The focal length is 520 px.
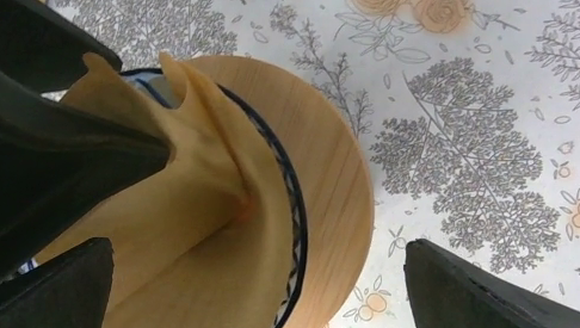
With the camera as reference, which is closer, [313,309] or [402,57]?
[313,309]

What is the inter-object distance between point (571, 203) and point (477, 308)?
0.235 metres

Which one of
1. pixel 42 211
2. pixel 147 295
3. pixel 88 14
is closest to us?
pixel 42 211

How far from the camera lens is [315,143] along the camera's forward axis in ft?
0.610

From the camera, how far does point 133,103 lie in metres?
0.152

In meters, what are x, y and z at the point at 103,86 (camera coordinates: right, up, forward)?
(-0.055, 0.023, 0.149)

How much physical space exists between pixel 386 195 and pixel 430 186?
2.7 centimetres

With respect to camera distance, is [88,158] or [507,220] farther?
[507,220]

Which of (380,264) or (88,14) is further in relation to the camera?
(88,14)

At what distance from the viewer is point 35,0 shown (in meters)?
0.159

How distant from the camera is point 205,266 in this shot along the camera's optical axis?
17.6cm

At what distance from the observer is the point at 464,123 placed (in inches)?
12.30

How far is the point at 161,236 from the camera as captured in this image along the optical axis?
0.178 meters

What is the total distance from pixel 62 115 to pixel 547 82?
10.61 inches

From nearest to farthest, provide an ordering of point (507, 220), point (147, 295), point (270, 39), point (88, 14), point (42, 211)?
1. point (42, 211)
2. point (147, 295)
3. point (507, 220)
4. point (270, 39)
5. point (88, 14)

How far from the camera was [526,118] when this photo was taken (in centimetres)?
30.4

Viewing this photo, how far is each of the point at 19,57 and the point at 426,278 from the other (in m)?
0.144

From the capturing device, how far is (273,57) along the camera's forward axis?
1.116 ft

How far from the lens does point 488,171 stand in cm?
31.0

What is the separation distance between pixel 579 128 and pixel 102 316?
275 mm

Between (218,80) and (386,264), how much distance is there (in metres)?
0.184

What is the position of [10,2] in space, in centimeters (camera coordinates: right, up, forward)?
(-8.2, 4.7, 14.8)

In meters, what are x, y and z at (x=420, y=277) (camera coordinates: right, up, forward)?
(0.034, -0.029, 0.134)
